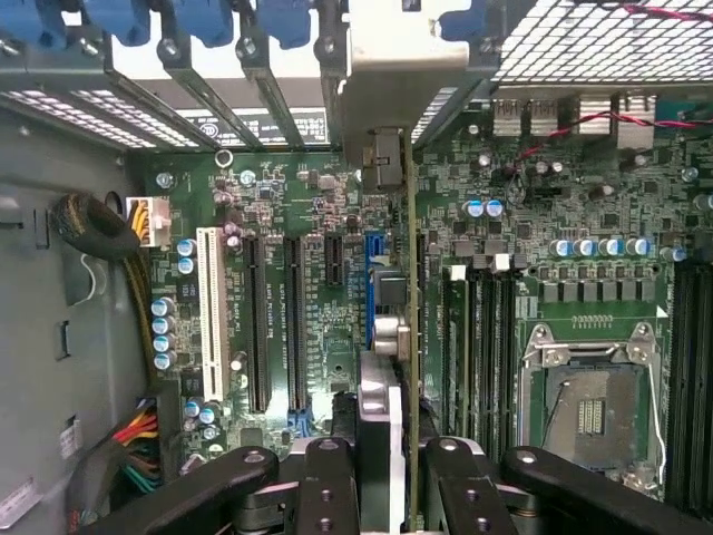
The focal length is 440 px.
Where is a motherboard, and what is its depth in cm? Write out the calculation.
Position in the image: (548, 253)
Edges: (152, 265), (673, 308)
Apparent size = sqrt((673 - 152)^2 + (308 - 265)^2) = 523 px
Real size ≈ 27.4 cm
Distance from the camera = focal length * real size / apparent size = 440 * 27.4 / 523 = 23.1 cm
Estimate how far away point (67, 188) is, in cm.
17.1
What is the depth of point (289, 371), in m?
0.226
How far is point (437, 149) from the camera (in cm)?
22.2
